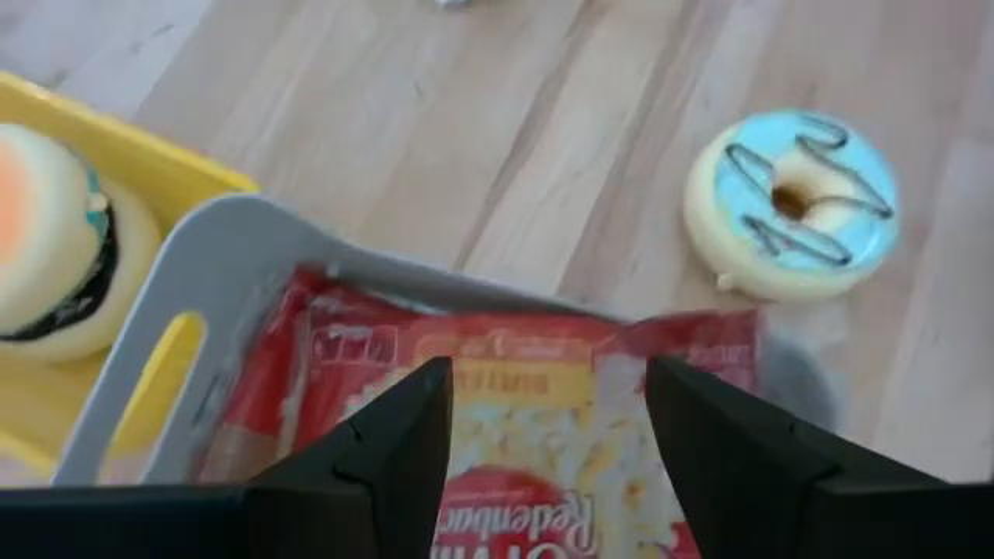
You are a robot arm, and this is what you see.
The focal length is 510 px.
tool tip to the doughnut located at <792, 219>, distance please 14.6 centimeters.
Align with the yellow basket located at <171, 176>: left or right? Left.
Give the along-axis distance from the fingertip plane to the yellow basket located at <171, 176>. 9.8 centimeters.
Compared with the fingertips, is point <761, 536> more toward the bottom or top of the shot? Bottom.
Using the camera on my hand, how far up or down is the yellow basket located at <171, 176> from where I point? Up: 2.9 centimeters.
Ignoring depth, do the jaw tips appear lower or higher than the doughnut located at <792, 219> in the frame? Lower.
